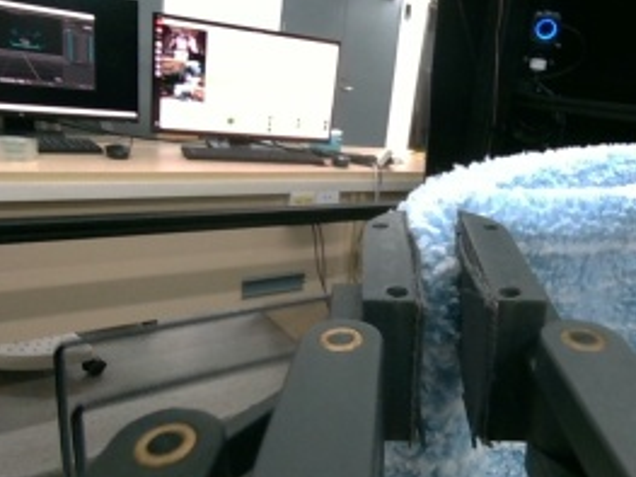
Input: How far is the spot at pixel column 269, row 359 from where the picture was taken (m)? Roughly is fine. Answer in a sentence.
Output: The depth of the spot at pixel column 269, row 359 is 2.0 m.
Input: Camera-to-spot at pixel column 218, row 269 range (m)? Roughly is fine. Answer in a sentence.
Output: The estimated depth of the spot at pixel column 218, row 269 from the camera is 1.6 m.
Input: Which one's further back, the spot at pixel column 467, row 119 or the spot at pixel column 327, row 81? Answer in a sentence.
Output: In this photo, of the spot at pixel column 467, row 119 and the spot at pixel column 327, row 81, the more distant one is the spot at pixel column 327, row 81.
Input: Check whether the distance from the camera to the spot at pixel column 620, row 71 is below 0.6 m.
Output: no
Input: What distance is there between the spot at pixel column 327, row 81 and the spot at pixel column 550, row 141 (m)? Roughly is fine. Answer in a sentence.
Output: Going straight from the spot at pixel column 327, row 81 to the spot at pixel column 550, row 141 covers 0.8 m.
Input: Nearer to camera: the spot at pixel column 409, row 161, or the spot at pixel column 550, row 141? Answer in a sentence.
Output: Measured from the camera, the closer of the spot at pixel column 409, row 161 and the spot at pixel column 550, row 141 is the spot at pixel column 550, row 141.
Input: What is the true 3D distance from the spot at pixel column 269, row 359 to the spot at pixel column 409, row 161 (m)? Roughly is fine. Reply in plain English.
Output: Straight-line distance, the spot at pixel column 269, row 359 to the spot at pixel column 409, row 161: 0.9 m.
